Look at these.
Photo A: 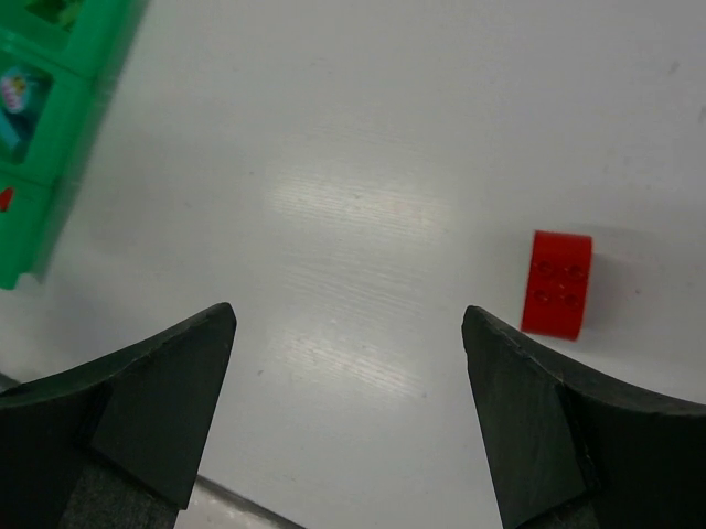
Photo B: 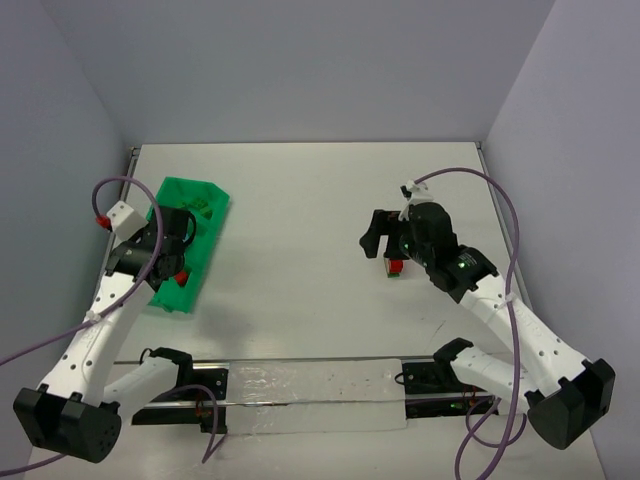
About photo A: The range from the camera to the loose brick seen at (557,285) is 24.1 centimeters.
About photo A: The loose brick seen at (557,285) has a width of 3.1 centimeters.
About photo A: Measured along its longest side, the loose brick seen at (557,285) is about 5.9 centimeters.
